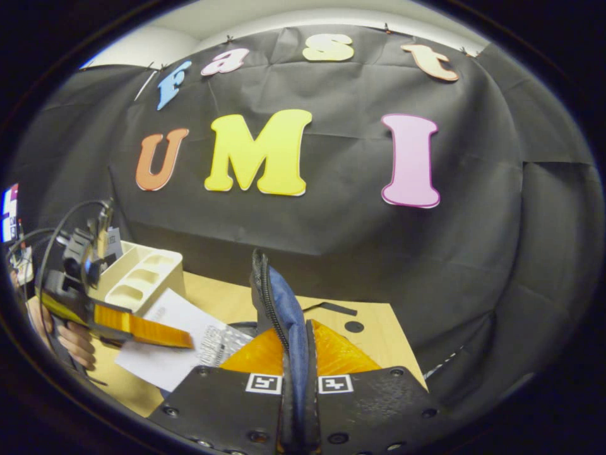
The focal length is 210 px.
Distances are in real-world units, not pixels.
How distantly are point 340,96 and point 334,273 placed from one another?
0.637 meters

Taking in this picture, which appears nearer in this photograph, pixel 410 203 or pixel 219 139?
pixel 410 203

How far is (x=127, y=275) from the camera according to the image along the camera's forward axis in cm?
32.2

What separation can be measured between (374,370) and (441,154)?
605mm

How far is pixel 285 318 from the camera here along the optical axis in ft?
0.374

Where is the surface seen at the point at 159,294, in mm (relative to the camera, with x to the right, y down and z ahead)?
(-292, 147, 324)

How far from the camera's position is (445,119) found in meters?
0.425

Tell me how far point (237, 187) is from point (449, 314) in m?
0.838

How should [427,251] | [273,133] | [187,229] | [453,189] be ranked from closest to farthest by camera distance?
[453,189] < [427,251] < [273,133] < [187,229]

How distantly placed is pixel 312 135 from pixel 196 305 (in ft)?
2.176

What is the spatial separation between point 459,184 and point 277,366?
63.6cm

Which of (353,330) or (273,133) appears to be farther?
(273,133)

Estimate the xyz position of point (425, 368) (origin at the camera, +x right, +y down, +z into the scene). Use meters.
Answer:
(0.508, 0.620, 0.526)

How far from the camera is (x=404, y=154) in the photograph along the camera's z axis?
0.478 meters

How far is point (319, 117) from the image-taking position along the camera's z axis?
0.553m

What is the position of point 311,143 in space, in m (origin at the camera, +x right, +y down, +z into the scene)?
(0.027, -0.282, 0.564)

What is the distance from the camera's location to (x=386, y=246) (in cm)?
54.7

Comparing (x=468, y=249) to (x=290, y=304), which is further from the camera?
(x=468, y=249)

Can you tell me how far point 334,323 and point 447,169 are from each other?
1.910 ft

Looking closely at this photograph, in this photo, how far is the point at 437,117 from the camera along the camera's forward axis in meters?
0.434

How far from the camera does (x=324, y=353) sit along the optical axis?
0.085 meters

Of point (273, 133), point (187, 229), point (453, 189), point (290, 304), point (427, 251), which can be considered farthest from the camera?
point (187, 229)

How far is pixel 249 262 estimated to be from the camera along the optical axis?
0.643m
